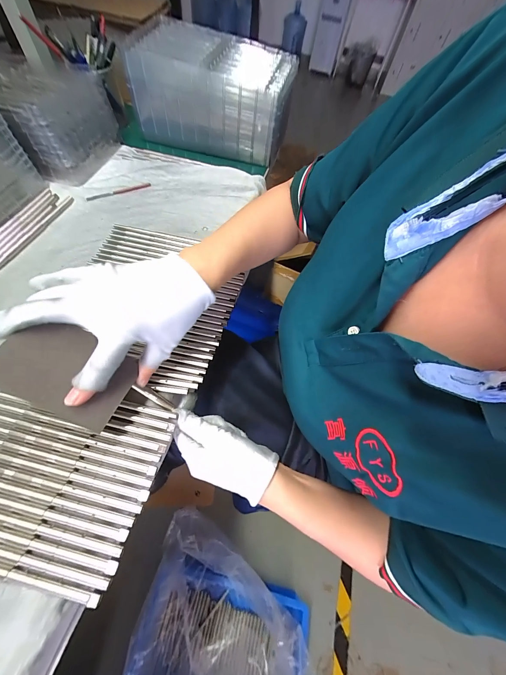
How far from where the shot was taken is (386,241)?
0.168 metres

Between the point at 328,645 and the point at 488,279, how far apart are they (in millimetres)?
1073

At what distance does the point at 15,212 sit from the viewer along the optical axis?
0.399 m

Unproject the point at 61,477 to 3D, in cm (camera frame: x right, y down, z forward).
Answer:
(-17.2, 12.6, 22.7)

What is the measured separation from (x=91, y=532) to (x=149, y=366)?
14.2 cm

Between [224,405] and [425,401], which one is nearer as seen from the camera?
[425,401]

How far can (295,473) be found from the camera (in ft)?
0.905

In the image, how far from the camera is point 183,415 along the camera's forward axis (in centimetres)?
26.5

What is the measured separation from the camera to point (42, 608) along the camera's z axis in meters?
0.188

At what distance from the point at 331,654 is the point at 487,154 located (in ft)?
3.765

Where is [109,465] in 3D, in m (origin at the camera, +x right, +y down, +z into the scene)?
(-0.133, 0.119, 0.235)

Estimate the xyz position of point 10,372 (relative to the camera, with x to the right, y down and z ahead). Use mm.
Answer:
(-185, 27, 194)

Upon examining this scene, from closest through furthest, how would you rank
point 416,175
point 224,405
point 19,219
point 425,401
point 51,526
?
1. point 425,401
2. point 416,175
3. point 51,526
4. point 224,405
5. point 19,219

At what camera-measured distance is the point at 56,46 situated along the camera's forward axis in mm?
466

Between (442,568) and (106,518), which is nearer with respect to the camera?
(442,568)

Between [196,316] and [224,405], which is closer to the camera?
[196,316]

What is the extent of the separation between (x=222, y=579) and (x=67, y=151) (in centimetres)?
101.5

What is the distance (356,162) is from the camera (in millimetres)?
237

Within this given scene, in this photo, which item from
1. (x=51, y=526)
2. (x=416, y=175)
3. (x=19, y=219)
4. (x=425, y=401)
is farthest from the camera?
(x=19, y=219)

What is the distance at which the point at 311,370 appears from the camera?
0.252m

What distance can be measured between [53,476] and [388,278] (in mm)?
320

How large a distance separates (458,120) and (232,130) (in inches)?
17.25

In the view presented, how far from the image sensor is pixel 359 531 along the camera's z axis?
245 millimetres
